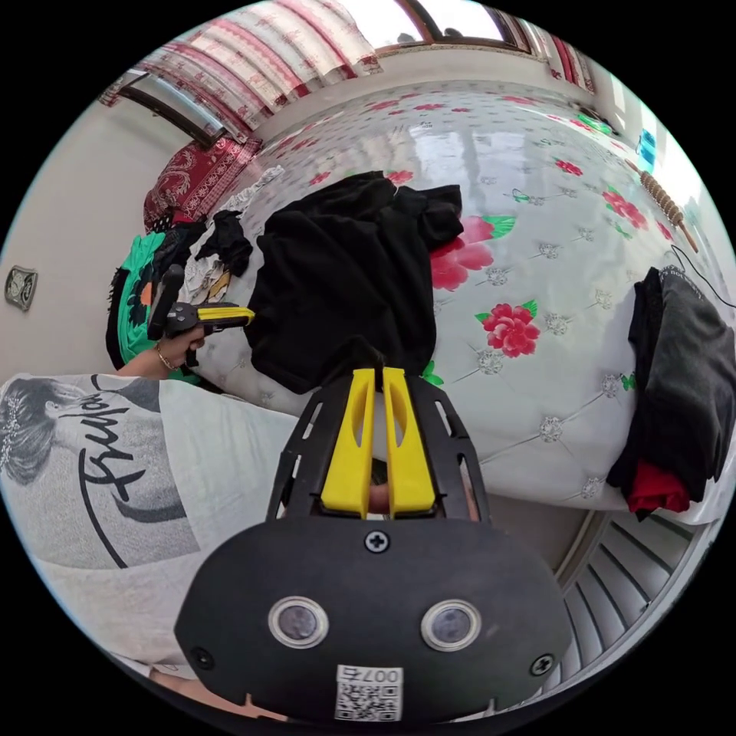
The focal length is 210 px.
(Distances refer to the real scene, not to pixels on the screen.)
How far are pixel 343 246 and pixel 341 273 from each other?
54 millimetres

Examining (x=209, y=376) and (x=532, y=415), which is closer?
(x=532, y=415)

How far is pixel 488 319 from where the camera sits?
276mm

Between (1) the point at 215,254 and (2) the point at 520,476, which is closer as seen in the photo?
(2) the point at 520,476

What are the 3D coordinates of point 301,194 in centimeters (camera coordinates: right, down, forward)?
(-21.9, -61.3, 56.0)

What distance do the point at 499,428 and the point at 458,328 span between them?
15.1 centimetres

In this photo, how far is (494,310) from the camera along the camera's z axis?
27.5cm

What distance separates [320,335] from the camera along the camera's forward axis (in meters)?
0.364

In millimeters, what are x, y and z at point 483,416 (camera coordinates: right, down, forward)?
(154, 54, 256)

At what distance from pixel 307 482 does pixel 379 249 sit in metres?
0.345

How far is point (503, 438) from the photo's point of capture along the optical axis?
24.0 centimetres

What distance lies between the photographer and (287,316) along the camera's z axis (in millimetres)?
384

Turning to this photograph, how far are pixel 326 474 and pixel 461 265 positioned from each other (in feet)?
1.190

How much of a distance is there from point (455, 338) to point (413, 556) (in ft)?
0.962

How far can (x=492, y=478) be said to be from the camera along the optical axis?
0.792 ft

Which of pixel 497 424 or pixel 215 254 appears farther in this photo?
pixel 215 254

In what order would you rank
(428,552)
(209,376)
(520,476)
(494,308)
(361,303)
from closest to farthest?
(428,552), (520,476), (494,308), (361,303), (209,376)

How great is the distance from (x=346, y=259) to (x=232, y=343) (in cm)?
37.2

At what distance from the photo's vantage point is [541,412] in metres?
0.223

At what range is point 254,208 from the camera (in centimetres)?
70.2

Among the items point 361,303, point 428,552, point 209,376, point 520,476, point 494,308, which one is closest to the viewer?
point 428,552

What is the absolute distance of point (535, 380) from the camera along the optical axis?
0.235 metres

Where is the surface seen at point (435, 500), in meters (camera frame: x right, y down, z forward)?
(0.022, 0.040, 0.060)
